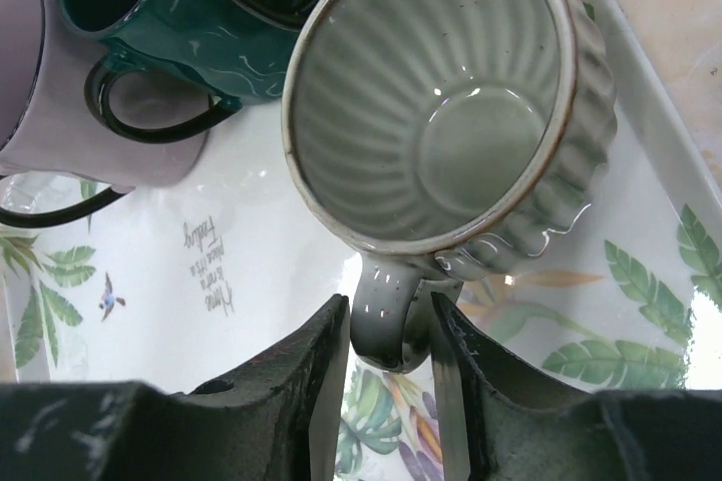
If I push the leaf-print tray @ (157, 290) from its right side, will it move away from the centre or toward the centre of the photo?
Away from the centre.
Which of the gripper's sides, right or left, faces the handle @ (109, 69) from the wrist camera's view?
Left.
